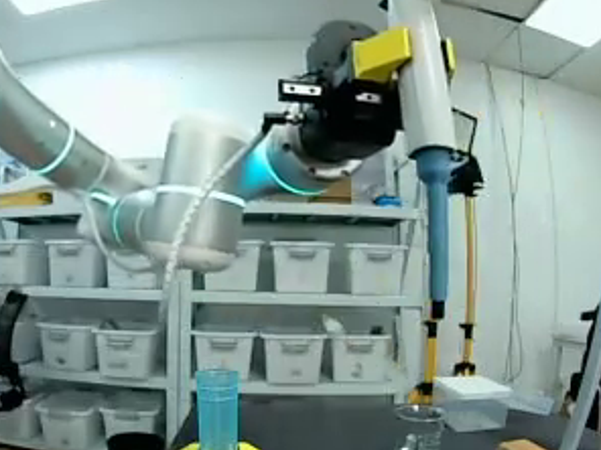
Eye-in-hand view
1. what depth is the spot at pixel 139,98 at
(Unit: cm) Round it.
Roughly 257 cm.
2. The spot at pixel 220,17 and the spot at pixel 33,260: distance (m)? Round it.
Roughly 1.82 m.
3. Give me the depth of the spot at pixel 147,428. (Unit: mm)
Roughly 1799 mm.
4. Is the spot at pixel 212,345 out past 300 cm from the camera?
No.
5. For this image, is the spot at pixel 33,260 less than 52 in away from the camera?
No.
